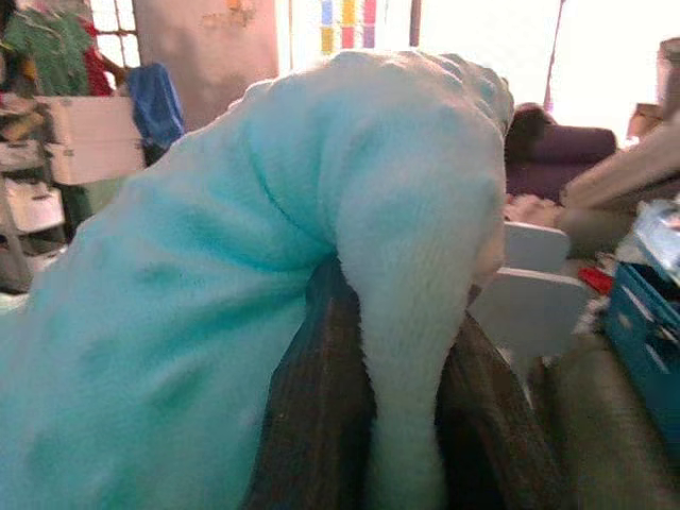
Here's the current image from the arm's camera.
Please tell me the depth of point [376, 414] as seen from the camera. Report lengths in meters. about 0.060m
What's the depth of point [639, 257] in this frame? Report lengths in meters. about 0.917m
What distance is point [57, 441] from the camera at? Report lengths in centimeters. about 7.7cm
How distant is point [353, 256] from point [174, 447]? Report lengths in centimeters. about 4.9cm
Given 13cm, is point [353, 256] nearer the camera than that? yes
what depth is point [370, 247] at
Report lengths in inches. about 2.6in
